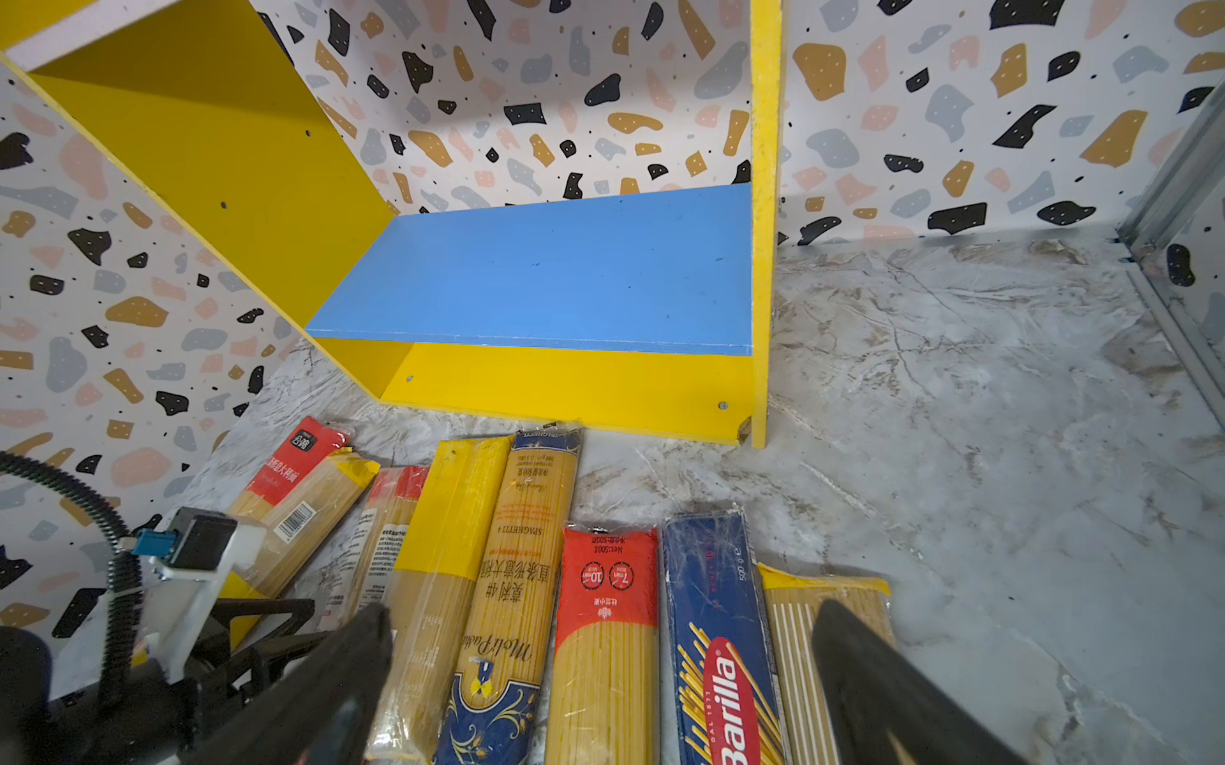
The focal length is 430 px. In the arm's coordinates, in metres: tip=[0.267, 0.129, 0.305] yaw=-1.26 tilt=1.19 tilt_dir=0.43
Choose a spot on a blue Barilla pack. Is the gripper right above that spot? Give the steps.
Blue Barilla pack: at (729, 713)
Going straight down, the gripper lands at: (705, 720)
Gap right in the image ≈ 0.015 m
Gap up in the image ≈ 0.002 m
Image right, in the arm's axes = (cos(yaw), sin(yaw)) = (cos(-1.26), sin(-1.26)) = (0.306, -0.952)
Image up, in the arm's axes = (-sin(yaw), cos(yaw)) = (0.952, 0.306)
Move = gap right · image right + gap up · image up = 0.015 · (0.306, -0.952) + 0.002 · (0.952, 0.306) = (0.006, -0.014) m
Goal = tip + move = (0.267, 0.129) + (0.006, -0.014) = (0.273, 0.115) m
Length of the move = √(0.006² + (-0.014)²) = 0.015 m
Lined up (within 0.02 m)? 0.015 < 0.02, so yes
